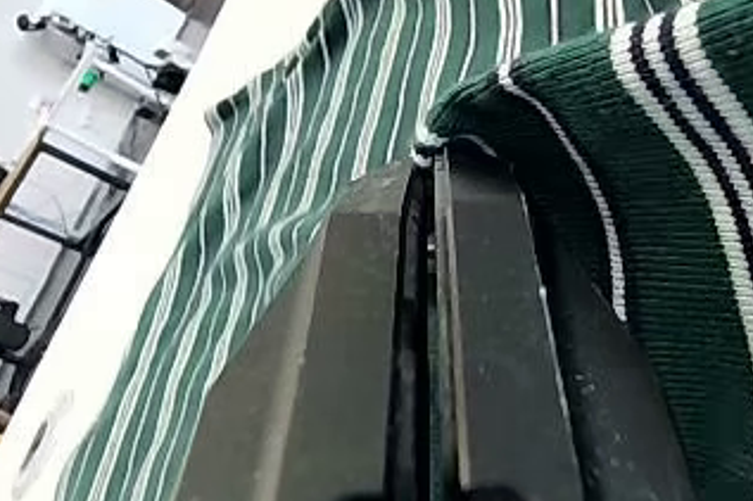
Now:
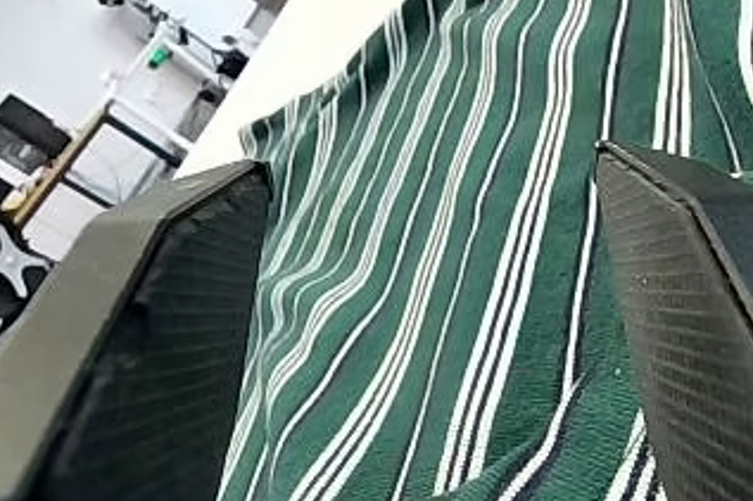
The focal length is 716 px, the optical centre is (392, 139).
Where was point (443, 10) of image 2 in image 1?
out of view
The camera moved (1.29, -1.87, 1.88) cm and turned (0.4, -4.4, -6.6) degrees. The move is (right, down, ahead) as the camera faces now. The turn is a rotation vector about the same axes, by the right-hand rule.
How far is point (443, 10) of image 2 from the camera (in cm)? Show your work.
In image 1: out of view, so can't triangulate
Estimated depth ≈ 39.8 cm
